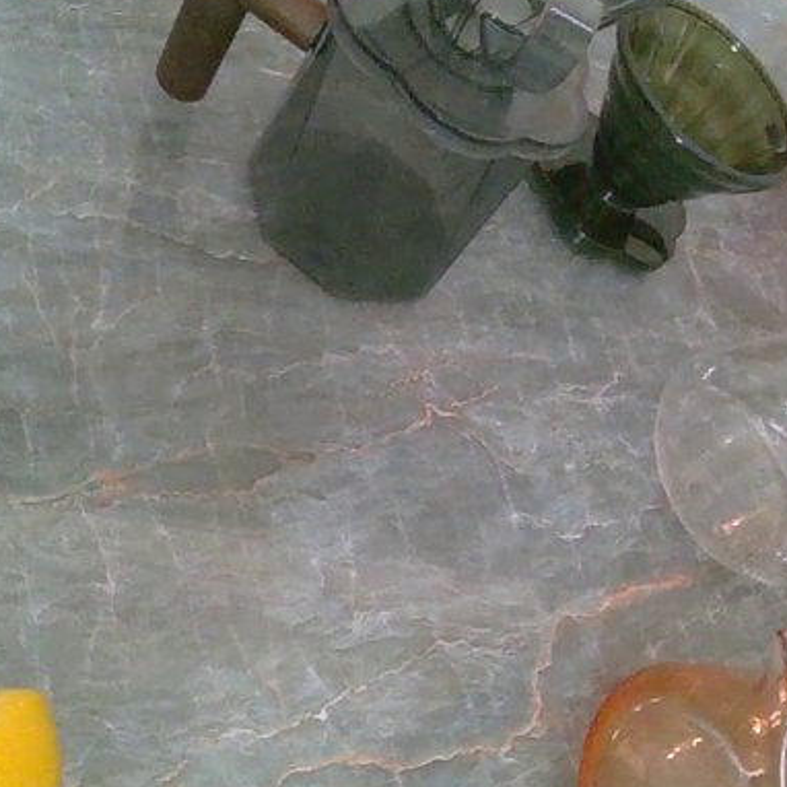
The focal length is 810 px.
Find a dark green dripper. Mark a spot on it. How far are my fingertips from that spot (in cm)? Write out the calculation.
Where the fingertips would meet: pixel (451, 732), depth ≈ 9.4 cm
Dark green dripper: pixel (668, 71), depth ≈ 39.5 cm
Forward = object depth − fingertip depth = 39.5 − 9.4 = 30.1 cm
Right of the fingertips ≈ 11.0 cm
Down from the fingertips ≈ -21.2 cm
Total distance = √(forward² + right² + down²) = √(30.1² + 11.0² + (-21.2)²) = 38.4 cm
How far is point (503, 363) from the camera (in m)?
0.349
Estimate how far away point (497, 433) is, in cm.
33.2
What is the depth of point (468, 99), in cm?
23.8
